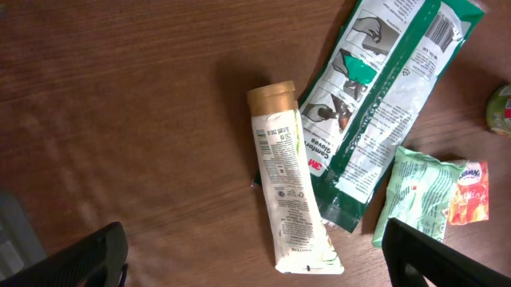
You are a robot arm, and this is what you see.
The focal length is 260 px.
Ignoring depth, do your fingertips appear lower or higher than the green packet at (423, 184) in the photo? lower
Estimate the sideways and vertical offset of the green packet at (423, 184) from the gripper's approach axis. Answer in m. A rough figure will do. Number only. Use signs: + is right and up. 0.19, -0.10
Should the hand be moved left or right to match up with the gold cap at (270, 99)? right
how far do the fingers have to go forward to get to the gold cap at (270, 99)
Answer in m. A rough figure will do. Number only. 0.16
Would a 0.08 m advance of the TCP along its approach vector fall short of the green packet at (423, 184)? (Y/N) Y
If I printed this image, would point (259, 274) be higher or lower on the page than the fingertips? lower
